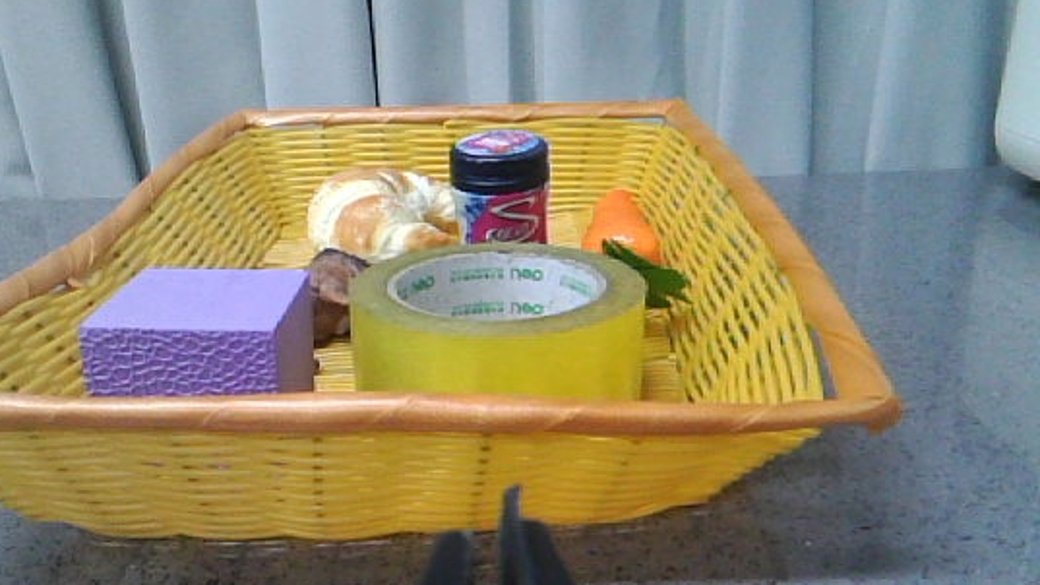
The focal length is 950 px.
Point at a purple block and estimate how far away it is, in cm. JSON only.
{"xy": [183, 332], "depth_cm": 29.8}
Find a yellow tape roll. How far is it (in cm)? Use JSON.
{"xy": [446, 318], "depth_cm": 32.0}
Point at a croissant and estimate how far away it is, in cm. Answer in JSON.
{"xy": [376, 215], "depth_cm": 48.9}
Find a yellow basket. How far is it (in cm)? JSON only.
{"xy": [359, 467], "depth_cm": 26.8}
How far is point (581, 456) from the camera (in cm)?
26.1
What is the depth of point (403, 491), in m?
0.279
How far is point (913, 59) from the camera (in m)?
0.707
